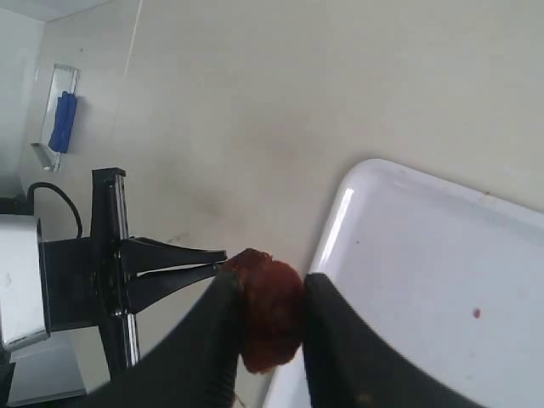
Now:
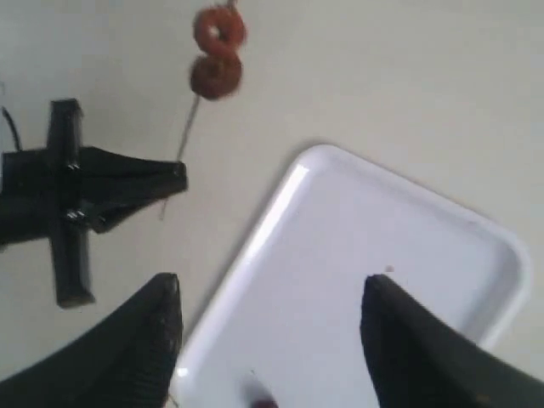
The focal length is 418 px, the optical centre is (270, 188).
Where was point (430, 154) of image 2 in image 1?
[505, 151]
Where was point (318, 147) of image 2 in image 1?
[366, 162]
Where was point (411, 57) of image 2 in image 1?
[464, 31]
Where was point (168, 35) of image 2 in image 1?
[219, 70]
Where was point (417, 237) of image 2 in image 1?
[502, 266]
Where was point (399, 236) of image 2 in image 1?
[477, 266]
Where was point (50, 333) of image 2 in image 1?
hidden
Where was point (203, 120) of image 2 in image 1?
[254, 151]
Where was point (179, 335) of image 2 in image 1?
on the gripper
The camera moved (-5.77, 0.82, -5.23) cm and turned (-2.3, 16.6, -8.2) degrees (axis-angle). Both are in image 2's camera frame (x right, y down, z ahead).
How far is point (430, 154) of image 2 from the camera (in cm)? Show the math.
Match in image 1: (505, 151)
Lens distortion: small
Without the rotation = (505, 151) rotated by (2.3, -16.6, 8.2) degrees = (369, 161)
Shift in x = 369 - 430 = -61 px
Pixels from centre = 369 - 270 = 99 px
Depth = (focal length × move right - pixels from centre × move ahead) / shift = (418 × (-5.77) - 99 × (-5.23)) / (-61) = (-2411.86 - (-517.77)) / (-61) = -1894.09 / (-61) = 31.1 cm
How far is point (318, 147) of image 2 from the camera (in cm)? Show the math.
Match in image 1: (366, 162)
Lens distortion: small
Without the rotation = (366, 162) rotated by (2.3, -16.6, 8.2) degrees = (248, 151)
Shift in x = 248 - 318 = -70 px
Pixels from centre = 248 - 270 = -22 px
Depth = (focal length × move right - pixels from centre × move ahead) / shift = (418 × (-5.77) - (-22) × (-5.23)) / (-70) = (-2411.86 - 115.06) / (-70) = -2526.92 / (-70) = 36.1 cm
